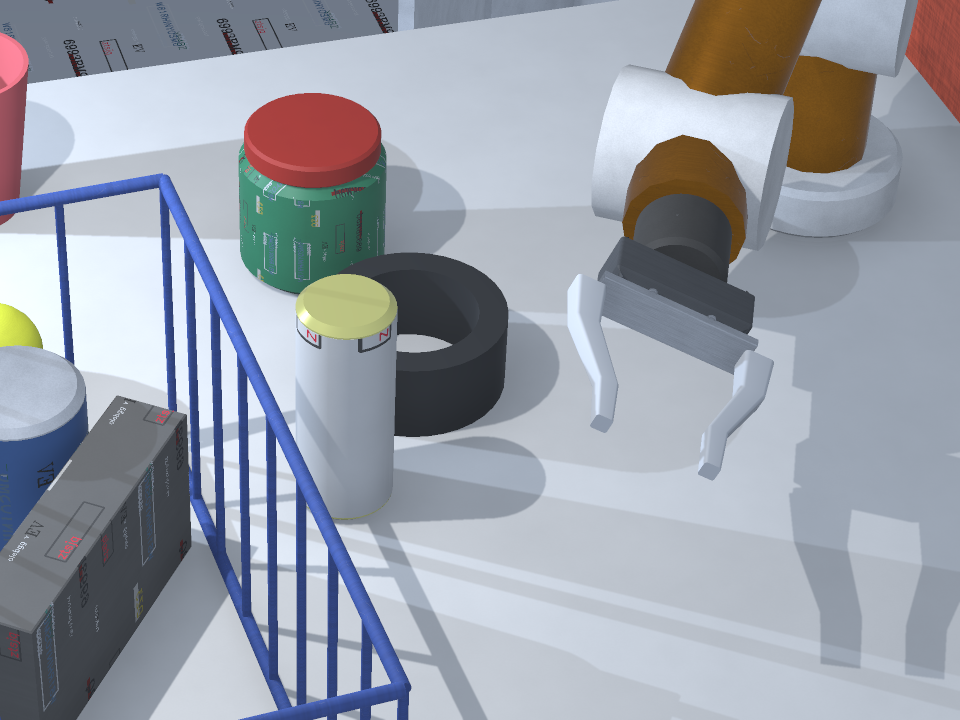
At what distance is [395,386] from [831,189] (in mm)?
367

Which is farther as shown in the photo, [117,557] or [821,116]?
[821,116]

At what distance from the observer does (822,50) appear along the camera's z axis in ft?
5.386

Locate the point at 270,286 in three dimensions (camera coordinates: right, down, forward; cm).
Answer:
(-12.6, -4.4, 165.2)

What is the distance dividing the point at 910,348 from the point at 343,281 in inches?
14.95

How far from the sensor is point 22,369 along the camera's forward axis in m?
1.411

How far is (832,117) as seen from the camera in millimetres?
1679

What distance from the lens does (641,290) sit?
1.412m

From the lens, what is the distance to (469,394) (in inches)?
60.86

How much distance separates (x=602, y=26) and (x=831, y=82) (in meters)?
0.269

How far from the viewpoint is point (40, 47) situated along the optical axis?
3.074 m

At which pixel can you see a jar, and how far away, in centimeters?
(310, 189), 159.6 centimeters

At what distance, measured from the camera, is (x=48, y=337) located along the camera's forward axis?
1.606 meters

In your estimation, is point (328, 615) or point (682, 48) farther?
point (682, 48)

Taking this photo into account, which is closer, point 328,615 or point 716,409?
point 328,615

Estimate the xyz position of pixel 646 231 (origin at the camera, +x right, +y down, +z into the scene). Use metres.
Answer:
(0.088, -0.068, 1.455)

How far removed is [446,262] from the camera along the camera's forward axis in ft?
5.244

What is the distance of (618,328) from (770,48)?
0.205 meters
